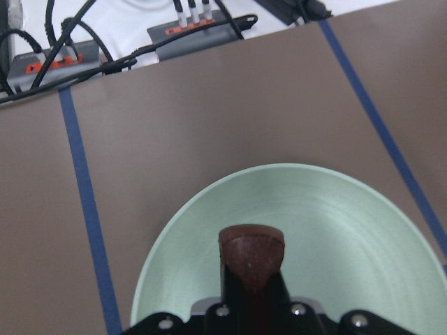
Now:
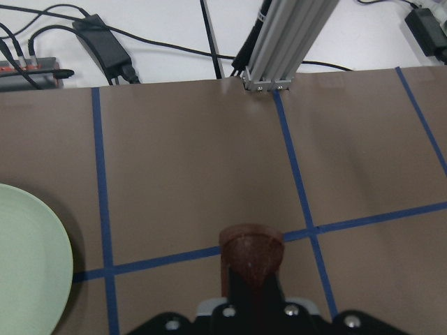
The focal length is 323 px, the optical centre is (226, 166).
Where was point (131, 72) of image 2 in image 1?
[322, 8]
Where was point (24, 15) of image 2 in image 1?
out of view
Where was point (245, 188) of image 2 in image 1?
out of view
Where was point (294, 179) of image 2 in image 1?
out of view
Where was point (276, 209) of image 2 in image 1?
out of view
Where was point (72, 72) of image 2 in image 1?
[255, 19]
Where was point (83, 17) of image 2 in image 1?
out of view
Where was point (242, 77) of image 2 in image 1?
out of view
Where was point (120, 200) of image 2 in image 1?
[424, 165]
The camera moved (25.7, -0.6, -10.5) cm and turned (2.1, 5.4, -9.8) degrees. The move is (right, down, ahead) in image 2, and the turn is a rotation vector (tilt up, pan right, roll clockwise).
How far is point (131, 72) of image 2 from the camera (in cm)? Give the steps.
In image 1: (322, 8)
Lens distortion: small
With the camera's turn undone = (322, 8) rotated by (-2.1, -5.4, 9.8) degrees = (312, 41)
Shift in x = 312 - 131 = 181 px
Pixels from centre = 312 - 226 = 86 px
Depth = (focal length * move right - pixels from centre * move ahead) / shift = (323 * 25.7 - 86 * (-10.5)) / 181 = (8301.1 - (-903)) / 181 = 9204.1 / 181 = 50.9 cm
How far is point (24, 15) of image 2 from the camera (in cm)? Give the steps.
In image 1: out of view, so can't triangulate
Depth: about 50.8 cm
